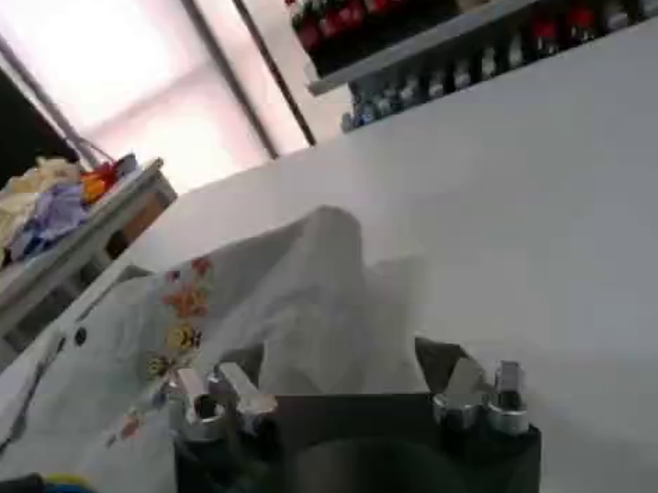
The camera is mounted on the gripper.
Prompt: how far away is pixel (164, 185) from the camera in this shot
Tell me briefly.
Response: About 1.31 meters from the camera.

Prompt: Depth-wise, how much farther is pixel (151, 252) than pixel (542, 268)? Answer in a sentence.
Response: Depth difference is 0.37 meters.

Prompt: Which is closer to where the photo was taken from, pixel (66, 17) or pixel (59, 430)? Answer in a sentence.
Response: I'd say pixel (59, 430).

